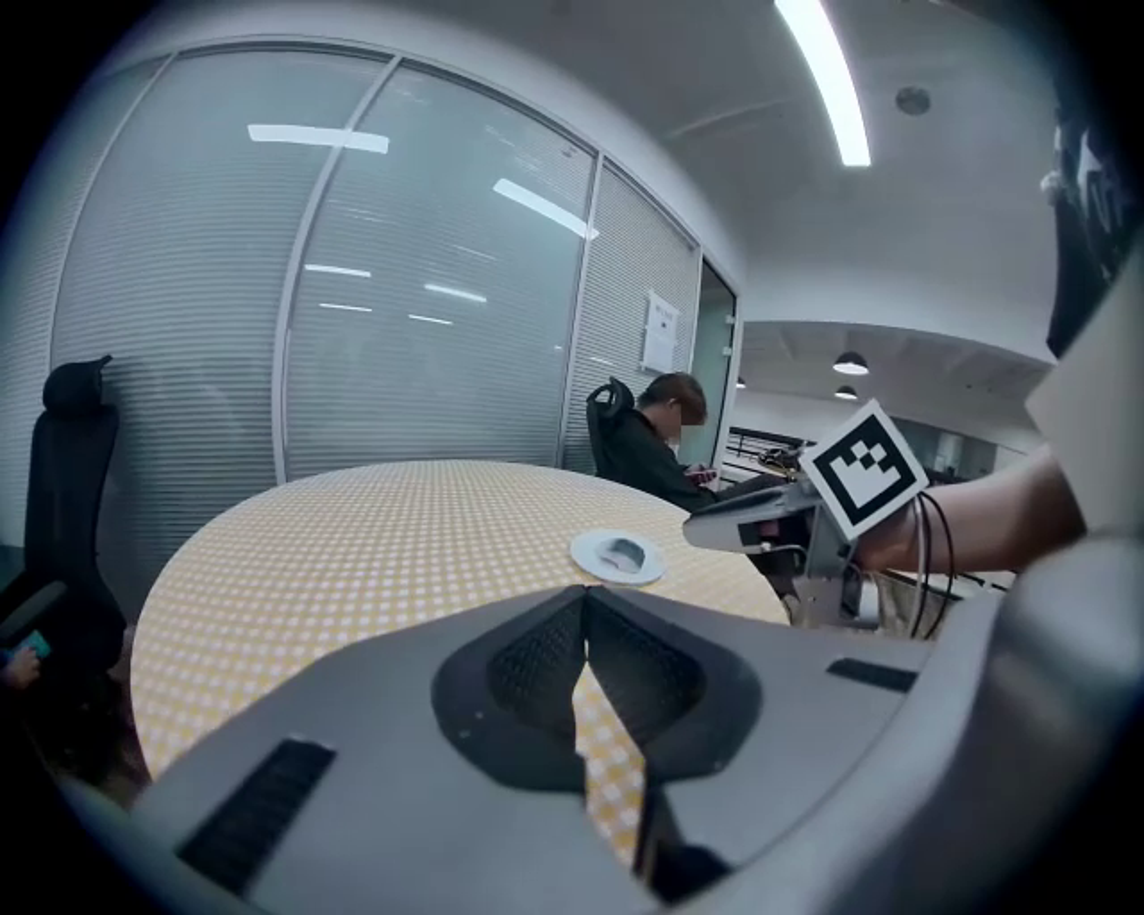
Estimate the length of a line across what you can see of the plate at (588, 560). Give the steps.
Physical size ≈ 14.9 cm
Edge pixels: (570, 544), (664, 571)
Size in pixels = √((664 − 570)² + (571 − 544)²) = 98 px
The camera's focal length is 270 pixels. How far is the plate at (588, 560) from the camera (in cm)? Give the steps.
Depth = focal length × physical size / size in pixels = 270 × 14.9 / 98 = 41.1 cm
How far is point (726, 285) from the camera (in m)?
2.059
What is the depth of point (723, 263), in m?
1.897
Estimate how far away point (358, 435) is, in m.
0.725
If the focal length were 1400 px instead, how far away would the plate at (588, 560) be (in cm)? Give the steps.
Depth = focal length × physical size / size in pixels = 1400 × 14.9 / 98 = 212.9 cm
